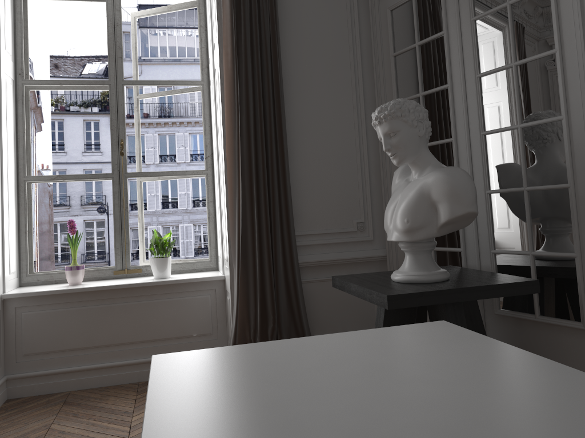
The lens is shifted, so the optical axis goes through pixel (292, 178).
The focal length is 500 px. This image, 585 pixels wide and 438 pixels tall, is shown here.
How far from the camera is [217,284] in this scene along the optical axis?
3.72 meters

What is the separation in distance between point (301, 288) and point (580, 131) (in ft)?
6.36

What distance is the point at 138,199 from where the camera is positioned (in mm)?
4405

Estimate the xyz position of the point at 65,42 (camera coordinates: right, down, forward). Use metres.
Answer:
(-2.95, -1.77, 6.59)

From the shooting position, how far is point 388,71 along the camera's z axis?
3567mm

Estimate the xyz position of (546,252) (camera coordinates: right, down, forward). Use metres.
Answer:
(1.28, 0.37, 2.54)

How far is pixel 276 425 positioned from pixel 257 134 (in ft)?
8.67

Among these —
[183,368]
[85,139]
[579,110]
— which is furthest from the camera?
[85,139]

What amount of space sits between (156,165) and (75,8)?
232 centimetres

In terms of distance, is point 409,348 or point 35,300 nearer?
point 409,348

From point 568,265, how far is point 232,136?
6.86 ft

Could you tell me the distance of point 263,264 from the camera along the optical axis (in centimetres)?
334

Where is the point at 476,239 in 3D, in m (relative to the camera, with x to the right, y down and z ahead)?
(1.06, 0.36, 2.91)

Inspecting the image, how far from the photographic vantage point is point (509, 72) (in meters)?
2.71

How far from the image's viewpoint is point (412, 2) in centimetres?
335

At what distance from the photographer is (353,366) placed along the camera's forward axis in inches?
46.8

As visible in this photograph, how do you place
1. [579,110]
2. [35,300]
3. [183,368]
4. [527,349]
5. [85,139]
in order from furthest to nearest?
[85,139], [35,300], [527,349], [579,110], [183,368]

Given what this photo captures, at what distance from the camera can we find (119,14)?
158 inches

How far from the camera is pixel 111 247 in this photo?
6557 millimetres

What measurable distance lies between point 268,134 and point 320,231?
780mm

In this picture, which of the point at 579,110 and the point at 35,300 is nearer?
the point at 579,110

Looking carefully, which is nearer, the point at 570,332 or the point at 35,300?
the point at 570,332

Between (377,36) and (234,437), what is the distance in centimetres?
322
